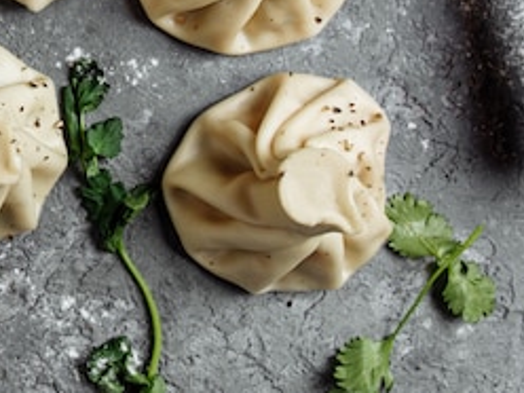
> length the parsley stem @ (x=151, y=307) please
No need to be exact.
around 4 cm
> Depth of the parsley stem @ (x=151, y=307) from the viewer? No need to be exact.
Somewhere near 72 cm.
